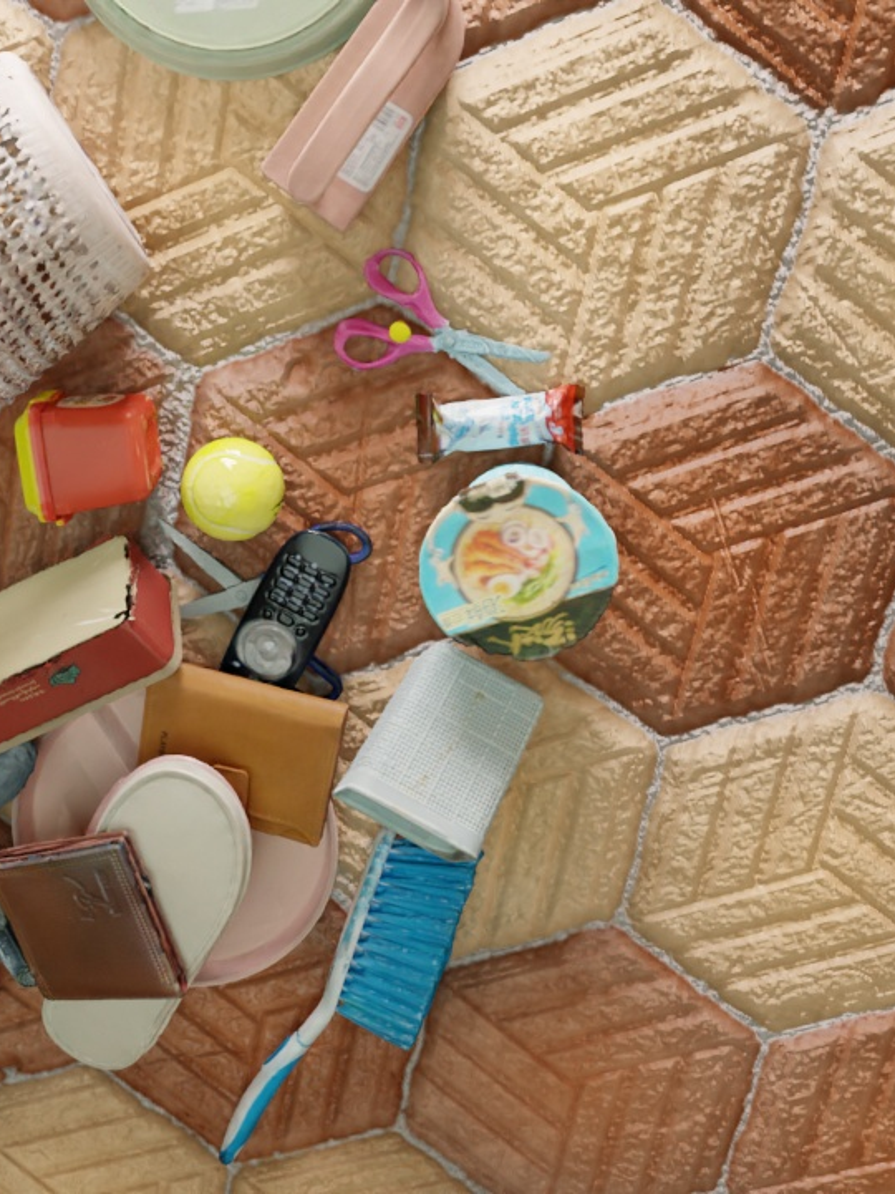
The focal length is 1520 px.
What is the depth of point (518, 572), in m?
0.854
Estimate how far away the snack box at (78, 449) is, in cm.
95.8
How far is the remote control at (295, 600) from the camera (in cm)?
98.5
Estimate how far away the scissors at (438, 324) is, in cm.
93.3
